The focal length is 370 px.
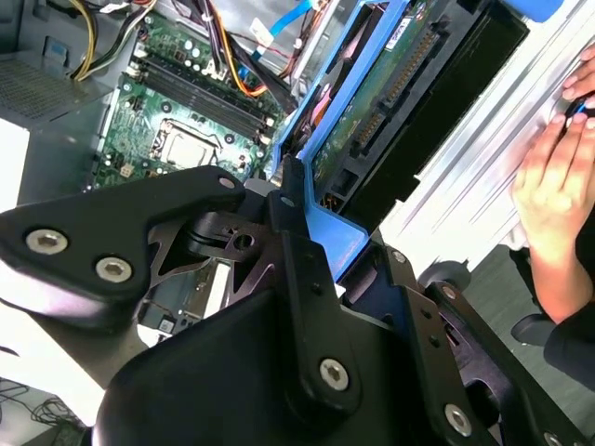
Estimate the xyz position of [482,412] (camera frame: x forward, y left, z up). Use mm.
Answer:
(97, -50, -51)

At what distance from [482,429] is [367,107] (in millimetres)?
97

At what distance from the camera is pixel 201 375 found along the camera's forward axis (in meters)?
0.06

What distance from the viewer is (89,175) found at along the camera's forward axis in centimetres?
44.2

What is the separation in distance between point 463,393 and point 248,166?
0.38 m

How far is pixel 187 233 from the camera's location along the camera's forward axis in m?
0.10

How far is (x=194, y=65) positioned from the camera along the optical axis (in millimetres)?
368

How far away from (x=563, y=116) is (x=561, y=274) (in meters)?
0.24

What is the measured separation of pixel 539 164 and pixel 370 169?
0.39 m

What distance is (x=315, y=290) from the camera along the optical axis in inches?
3.38

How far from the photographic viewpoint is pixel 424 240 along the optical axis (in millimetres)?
515

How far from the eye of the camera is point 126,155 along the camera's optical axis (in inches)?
16.79

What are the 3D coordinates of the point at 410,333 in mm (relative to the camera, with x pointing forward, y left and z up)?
(89, -28, -27)

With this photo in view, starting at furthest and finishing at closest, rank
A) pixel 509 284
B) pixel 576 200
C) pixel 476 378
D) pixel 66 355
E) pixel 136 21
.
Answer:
pixel 509 284 > pixel 576 200 > pixel 136 21 > pixel 476 378 > pixel 66 355

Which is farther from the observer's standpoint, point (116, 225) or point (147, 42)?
point (147, 42)

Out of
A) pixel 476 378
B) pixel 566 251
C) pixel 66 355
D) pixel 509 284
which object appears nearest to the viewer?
pixel 66 355

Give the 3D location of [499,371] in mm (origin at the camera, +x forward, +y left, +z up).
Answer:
(96, -54, -40)

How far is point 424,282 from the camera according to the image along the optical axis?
544 mm

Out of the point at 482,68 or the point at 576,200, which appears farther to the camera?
the point at 576,200

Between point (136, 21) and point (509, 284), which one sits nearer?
point (136, 21)

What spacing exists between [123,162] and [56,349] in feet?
1.35

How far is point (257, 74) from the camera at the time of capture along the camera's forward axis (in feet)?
1.07

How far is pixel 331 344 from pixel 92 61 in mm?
416
